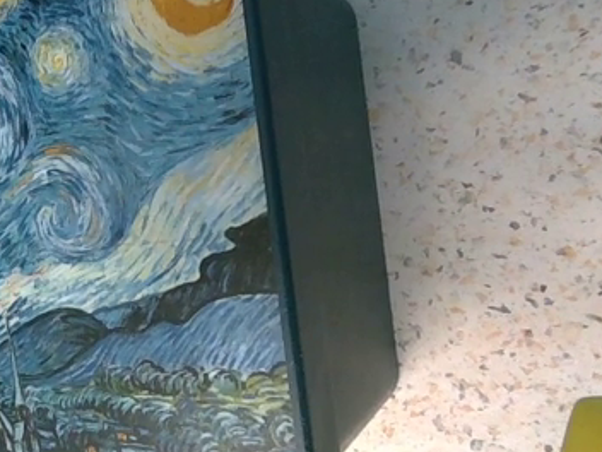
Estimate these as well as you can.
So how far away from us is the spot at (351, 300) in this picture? 16.2 cm.
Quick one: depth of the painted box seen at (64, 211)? 14.6 cm.
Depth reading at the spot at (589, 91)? 17.5 cm.
